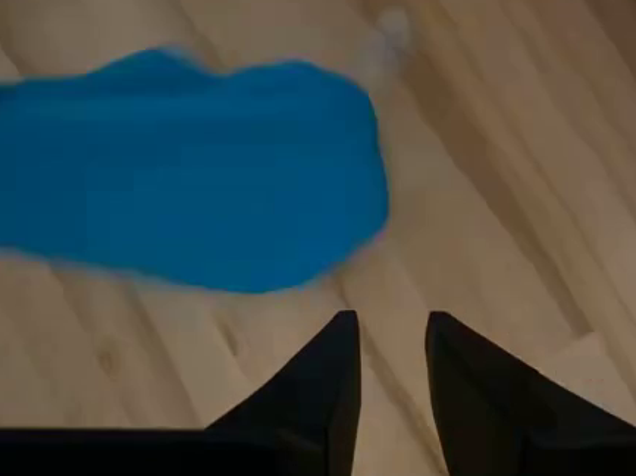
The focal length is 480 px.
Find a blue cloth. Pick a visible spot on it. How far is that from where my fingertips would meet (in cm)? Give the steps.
Where the fingertips would meet: at (393, 327), depth: about 10.9 cm
Blue cloth: at (154, 168), depth: about 35.4 cm
Ahead = object depth - fingertip depth = 35.4 - 10.9 = 24.5 cm
Right of the fingertips: about -15.4 cm
Down from the fingertips: about -7.7 cm
Distance = sqrt(ahead^2 + right^2 + down^2) = sqrt(24.5^2 + (-15.4)^2 + (-7.7)^2) = 29.9 cm
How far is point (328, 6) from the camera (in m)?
0.351
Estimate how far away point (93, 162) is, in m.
0.357
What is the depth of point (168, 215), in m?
0.352
